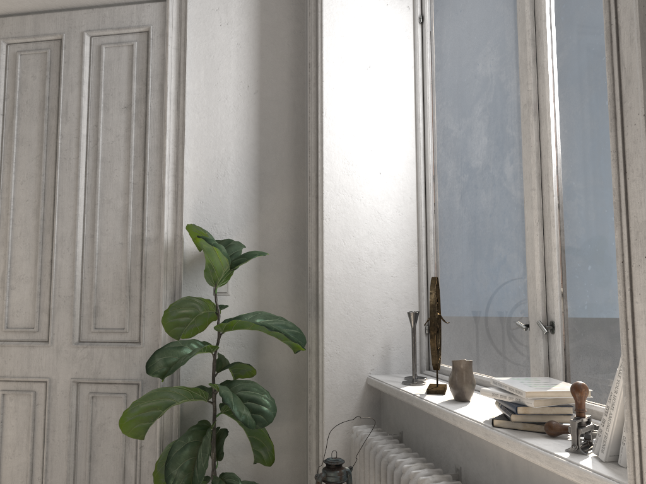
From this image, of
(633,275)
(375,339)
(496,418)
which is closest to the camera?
(633,275)

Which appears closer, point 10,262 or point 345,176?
point 345,176

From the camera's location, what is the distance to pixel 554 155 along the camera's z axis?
1724mm

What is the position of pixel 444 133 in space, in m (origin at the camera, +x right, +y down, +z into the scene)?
(0.54, -0.51, 2.49)

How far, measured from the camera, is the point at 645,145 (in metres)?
0.68

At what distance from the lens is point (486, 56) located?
215cm

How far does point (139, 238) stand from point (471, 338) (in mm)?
1650

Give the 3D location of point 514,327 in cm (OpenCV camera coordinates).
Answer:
(66, 28, 193)

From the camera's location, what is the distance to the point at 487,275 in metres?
2.11

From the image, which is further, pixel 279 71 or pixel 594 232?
pixel 279 71

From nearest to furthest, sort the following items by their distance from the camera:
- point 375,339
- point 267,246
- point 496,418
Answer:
1. point 496,418
2. point 375,339
3. point 267,246

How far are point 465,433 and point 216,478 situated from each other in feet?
3.40

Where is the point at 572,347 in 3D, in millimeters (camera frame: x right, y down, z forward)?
(728, 294, 1633)

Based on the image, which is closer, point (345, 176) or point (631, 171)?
point (631, 171)

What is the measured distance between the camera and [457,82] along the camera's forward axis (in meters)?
2.37

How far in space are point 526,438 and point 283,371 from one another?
63.0 inches

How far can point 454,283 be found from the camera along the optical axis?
237 centimetres

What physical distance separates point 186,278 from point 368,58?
1.38 metres

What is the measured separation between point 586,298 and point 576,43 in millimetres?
747

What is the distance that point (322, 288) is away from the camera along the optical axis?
251 cm

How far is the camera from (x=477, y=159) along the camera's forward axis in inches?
86.4

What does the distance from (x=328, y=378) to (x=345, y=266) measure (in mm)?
505

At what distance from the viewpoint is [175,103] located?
2791 mm
